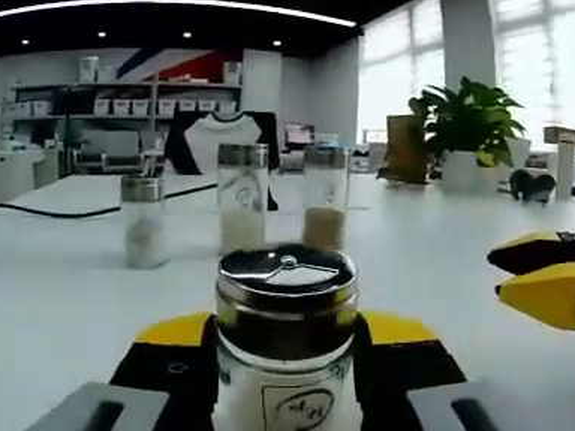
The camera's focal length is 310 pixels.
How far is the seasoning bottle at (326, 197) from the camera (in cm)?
36.9
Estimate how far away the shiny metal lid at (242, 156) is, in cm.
31.6
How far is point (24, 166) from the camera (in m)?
2.438
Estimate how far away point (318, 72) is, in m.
5.600
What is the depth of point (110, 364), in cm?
13.6
